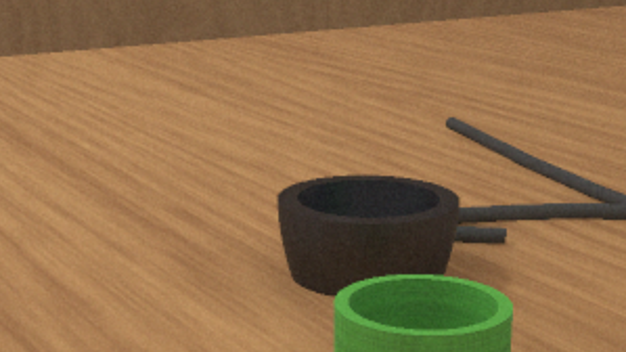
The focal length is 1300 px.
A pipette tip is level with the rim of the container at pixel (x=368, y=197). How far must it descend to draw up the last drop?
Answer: 1.5 centimetres.
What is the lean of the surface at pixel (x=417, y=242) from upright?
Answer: 6 degrees.
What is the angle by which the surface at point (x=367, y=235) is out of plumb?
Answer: 3 degrees.
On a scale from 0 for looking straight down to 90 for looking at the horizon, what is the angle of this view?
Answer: 76 degrees.
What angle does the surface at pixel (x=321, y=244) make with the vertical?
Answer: 7 degrees.
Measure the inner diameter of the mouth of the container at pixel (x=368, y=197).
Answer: 3.5 centimetres.
